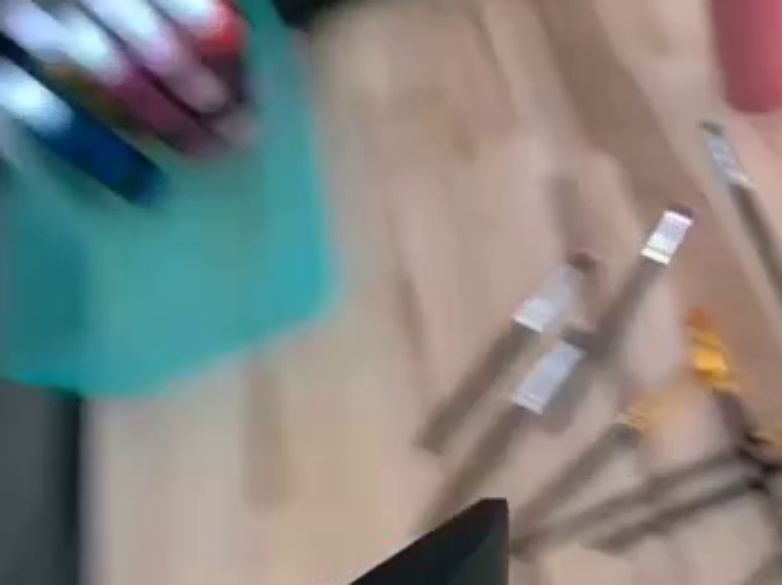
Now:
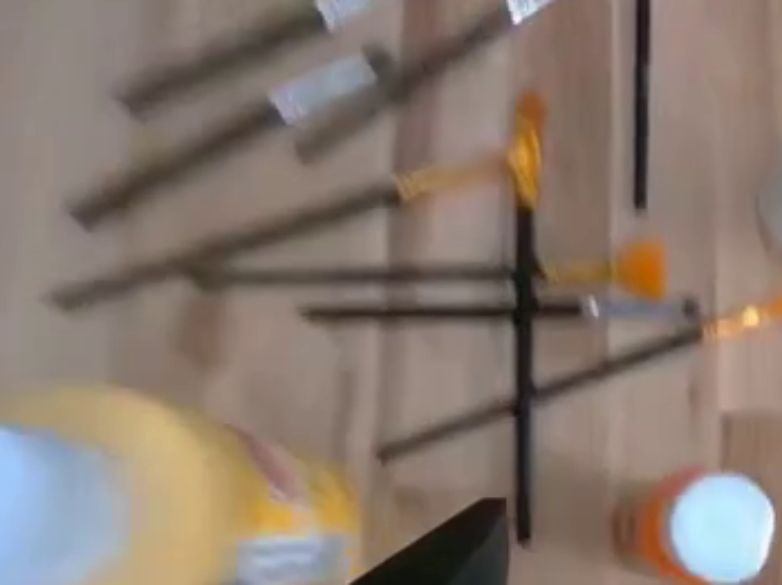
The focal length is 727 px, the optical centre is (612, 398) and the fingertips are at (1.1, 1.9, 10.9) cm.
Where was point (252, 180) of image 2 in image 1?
[524, 465]
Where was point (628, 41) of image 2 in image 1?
[745, 237]
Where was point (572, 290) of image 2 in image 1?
out of view
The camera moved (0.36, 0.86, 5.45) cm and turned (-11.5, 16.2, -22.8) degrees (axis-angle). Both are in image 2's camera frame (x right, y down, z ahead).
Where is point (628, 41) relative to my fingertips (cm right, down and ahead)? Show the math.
Same point in image 1: (745, 237)
Lens distortion: small
Without the rotation = (745, 237) rotated by (11.5, -16.2, 22.8) degrees = (628, 111)
Disparity in y = 111 - 41 = 70 px
Pixels from centre = 111 - 398 = -287 px
Depth = (focal length * move down - pixels from centre * move ahead) / disparity = (727 * 0.86 - (-287) * 5.45) / 70 = (625.22 - (-1564.15)) / 70 = 2189.37 / 70 = 31.3 cm
Right of the camera = (x - centre x) * depth / focal length = (628 - 612) * 31.3 / 727 = 0.7 cm
Down from the camera = (y - centre y) * depth / focal length = (41 - 398) * 31.3 / 727 = -15.4 cm
From the fingertips = (right, down, depth) - fingertips = (0.7, -15.4, 31.3) - (1.1, 1.9, 10.9) = (-0.4, -17.3, 20.4) cm
Is that point where the fingertips would close? no
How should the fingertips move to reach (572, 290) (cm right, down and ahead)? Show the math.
Same point in image 1: out of view, so can't triangulate
Estimated depth ~ 28.7 cm
Right of the camera = (x - centre x) * depth / focal length = (572 - 612) * 28.7 / 727 = -1.6 cm
Down from the camera = (y - centre y) * depth / focal length = (290 - 398) * 28.7 / 727 = -4.3 cm
From the fingertips = (right, down, depth) - fingertips = (-1.6, -4.3, 28.7) - (1.1, 1.9, 10.9) = (-2.7, -6.2, 17.8) cm
Is that point where the fingertips would close? no
